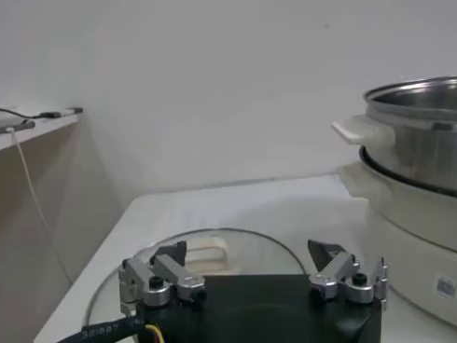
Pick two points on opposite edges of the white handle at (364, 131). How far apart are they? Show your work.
True size ~ 6.1 cm
Edge pixels: (335, 131), (393, 131)
Size in pixels = 393 - 335 = 58 px
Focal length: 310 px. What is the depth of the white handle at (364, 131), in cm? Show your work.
Depth = focal length * true size / size in pixels = 310 * 6.1 / 58 = 32.6 cm
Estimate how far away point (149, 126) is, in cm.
70.0
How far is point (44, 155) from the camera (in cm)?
72.6
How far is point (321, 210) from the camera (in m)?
0.577
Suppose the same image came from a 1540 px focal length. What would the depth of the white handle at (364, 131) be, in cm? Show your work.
Depth = focal length * true size / size in pixels = 1540 * 6.1 / 58 = 162.0 cm
